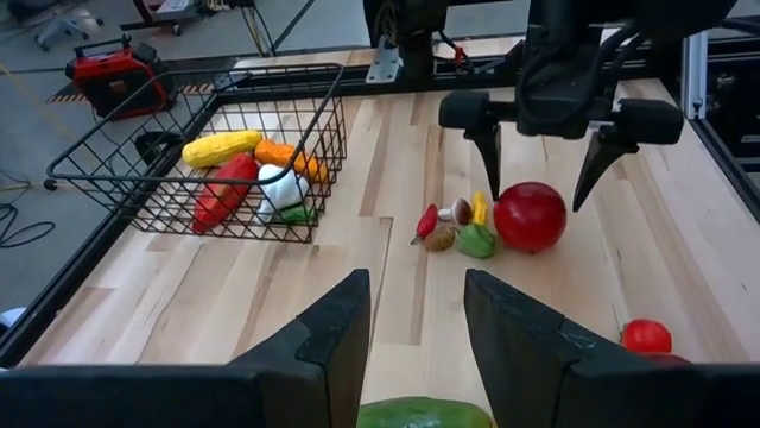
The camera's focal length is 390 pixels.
Operator: Would the gripper's fingertips pass the glossy red tomato at (529, 208) on a forward move of 40 centimetres? Write 1 for yes and 0 for no.
Robot: 1
Operator: Is the green pepper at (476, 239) within reach for the gripper fingertips if they can only go 20 centimetres in a straight line? Write 1 for yes and 0 for no.
Robot: 0
Operator: Is the claw left of the glossy red tomato at (529, 208)? Write 1 for yes and 0 for no.
Robot: 1
